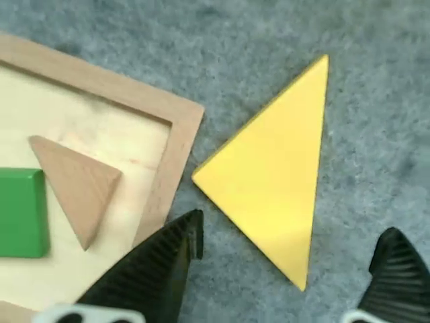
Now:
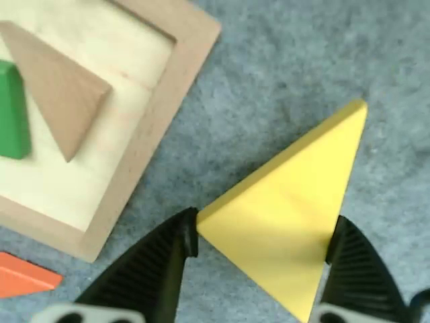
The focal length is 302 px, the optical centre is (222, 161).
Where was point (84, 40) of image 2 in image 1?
[98, 139]
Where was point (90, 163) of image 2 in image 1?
[106, 249]
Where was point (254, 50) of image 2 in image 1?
[233, 119]
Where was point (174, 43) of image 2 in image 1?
[170, 126]
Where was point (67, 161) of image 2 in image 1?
[84, 249]
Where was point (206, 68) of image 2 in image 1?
[198, 143]
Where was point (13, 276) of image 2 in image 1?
out of view
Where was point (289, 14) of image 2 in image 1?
[254, 90]
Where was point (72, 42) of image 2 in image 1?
[88, 142]
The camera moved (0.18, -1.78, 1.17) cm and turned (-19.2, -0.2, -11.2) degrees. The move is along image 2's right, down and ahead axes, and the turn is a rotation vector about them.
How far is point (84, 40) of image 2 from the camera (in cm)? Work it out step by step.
In image 1: (98, 139)
Lens distortion: small
Corrected for the turn = (98, 139) rotated by (19.2, 0.2, 11.2) degrees = (105, 4)
Shift in y = 4 - 40 = -36 px
Pixels from centre = 4 - 161 = -157 px
Depth = (focal length * move down - pixels from centre * move ahead) / shift = (302 * (-1.78) - (-157) * 1.17) / (-36) = (-537.56 - (-183.69)) / (-36) = -353.87 / (-36) = 9.8 cm
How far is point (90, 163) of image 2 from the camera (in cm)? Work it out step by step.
In image 1: (106, 249)
Lens distortion: small
Corrected for the turn = (106, 249) rotated by (19.2, 0.2, 11.2) degrees = (106, 123)
Shift in y = 123 - 163 = -40 px
Pixels from centre = 123 - 161 = -38 px
Depth = (focal length * move down - pixels from centre * move ahead) / shift = (302 * (-1.78) - (-38) * 1.17) / (-40) = (-537.56 - (-44.46)) / (-40) = -493.1 / (-40) = 12.3 cm
